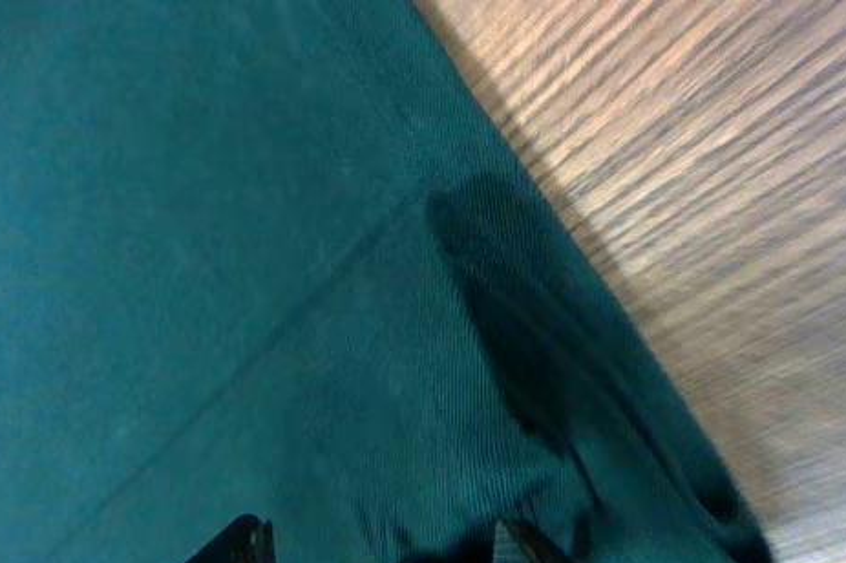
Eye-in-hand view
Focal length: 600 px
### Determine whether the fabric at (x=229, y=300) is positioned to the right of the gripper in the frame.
no

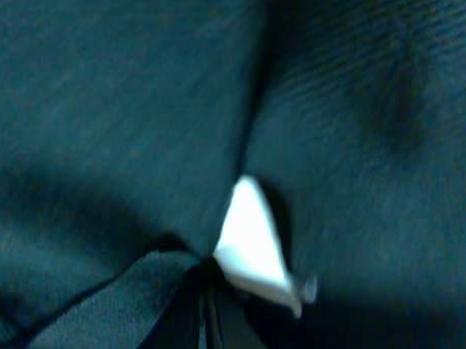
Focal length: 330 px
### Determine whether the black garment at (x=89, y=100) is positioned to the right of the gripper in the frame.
no

